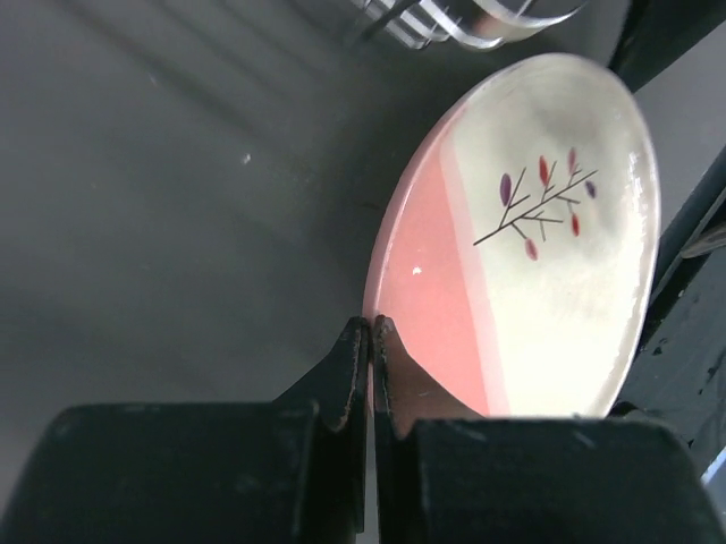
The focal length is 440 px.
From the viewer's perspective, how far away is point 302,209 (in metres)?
0.214

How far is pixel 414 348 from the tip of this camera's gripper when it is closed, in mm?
22

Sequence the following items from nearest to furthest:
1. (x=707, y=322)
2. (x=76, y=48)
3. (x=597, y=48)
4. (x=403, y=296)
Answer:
(x=403, y=296) → (x=76, y=48) → (x=597, y=48) → (x=707, y=322)

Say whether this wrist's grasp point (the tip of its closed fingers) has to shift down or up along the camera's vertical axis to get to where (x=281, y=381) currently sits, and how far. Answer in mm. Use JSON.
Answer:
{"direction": "down", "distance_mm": 38}

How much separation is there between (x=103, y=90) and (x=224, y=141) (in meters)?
0.051

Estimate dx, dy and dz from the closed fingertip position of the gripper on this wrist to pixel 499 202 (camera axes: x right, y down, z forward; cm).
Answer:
(5.3, -4.8, 3.5)

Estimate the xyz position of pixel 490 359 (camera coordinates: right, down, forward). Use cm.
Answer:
(5.4, 3.9, 19.8)

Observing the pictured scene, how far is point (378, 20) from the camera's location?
203 millimetres

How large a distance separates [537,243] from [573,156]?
0.145ft

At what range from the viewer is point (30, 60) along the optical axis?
17.5 cm

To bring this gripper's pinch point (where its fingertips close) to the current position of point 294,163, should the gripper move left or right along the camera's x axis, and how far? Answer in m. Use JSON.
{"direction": "left", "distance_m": 0.036}

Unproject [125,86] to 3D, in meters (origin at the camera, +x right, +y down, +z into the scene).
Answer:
(-0.103, -0.078, 0.185)

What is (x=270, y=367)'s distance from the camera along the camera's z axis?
0.228 meters

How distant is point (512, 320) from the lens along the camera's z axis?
20.3 centimetres

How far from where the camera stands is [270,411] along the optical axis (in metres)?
0.034

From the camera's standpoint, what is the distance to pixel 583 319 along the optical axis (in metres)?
0.237

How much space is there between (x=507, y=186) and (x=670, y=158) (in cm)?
14.7

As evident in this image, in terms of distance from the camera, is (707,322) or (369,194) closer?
(369,194)

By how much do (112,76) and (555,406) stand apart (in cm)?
26.3

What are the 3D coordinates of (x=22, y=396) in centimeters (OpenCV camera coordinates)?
(-15.9, 5.7, 20.1)

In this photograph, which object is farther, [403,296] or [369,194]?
[369,194]

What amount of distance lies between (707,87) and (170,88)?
0.292 metres

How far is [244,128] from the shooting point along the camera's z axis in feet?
0.656

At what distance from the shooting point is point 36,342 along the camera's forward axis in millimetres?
198

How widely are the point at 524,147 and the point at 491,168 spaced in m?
0.021

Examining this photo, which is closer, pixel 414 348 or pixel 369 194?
pixel 414 348

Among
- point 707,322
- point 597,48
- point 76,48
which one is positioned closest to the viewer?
point 76,48
